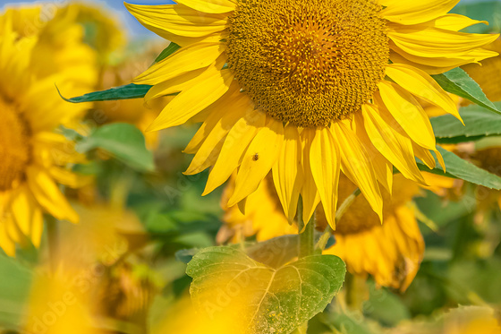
Question: Can you tell how far the wilted leaf at (264, 288) is from the camera, in cm? Number only.
Answer: 45.4

Question: What's the z-distance of the sunflower center disc at (308, 45) from the camera, in cm? Number only.
Answer: 47.6

Question: Which of the two, the surface at (360, 253) or the yellow sunflower at (306, 42), is further from the camera?
Answer: surface at (360, 253)

Question: What's the range from the camera to the surface at (305, 177), in cm? Number only.
Answer: 48.6

Question: how far is the yellow sunflower at (306, 42) from the wilted leaf at (264, 288) in real life
(in cm) Number only.
Answer: 14.8

Question: I'd like the distance from the camera to the surface at (454, 70). (in cm) Number only.
Answer: 47.7

Question: What's the camera's distance to the surface at (203, 130), in cm? Number only.
Answer: 49.5

Question: Distance of the surface at (203, 130) relative to the sunflower center disc at (308, 45), in cm? Number only.
Answer: 8.6

